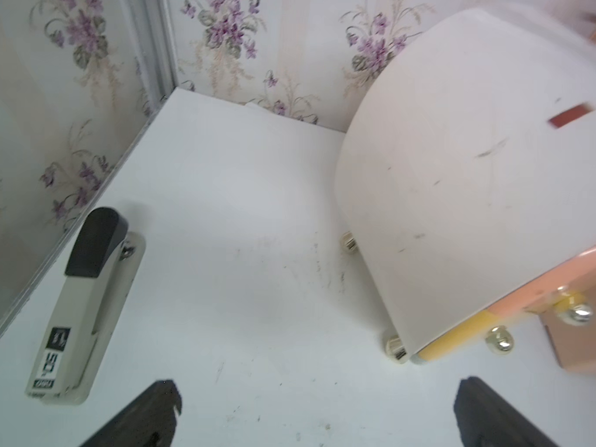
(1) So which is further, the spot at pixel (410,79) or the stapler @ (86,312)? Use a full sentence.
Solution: Comparing how far the spot at pixel (410,79) and the stapler @ (86,312) are from the camera, the farther is the stapler @ (86,312).
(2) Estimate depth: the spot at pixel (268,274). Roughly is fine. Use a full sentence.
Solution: The range from the camera to the spot at pixel (268,274) is 13 inches.
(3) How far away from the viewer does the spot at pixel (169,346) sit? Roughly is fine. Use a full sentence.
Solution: Seen from the camera, the spot at pixel (169,346) lies at a depth of 11 inches.
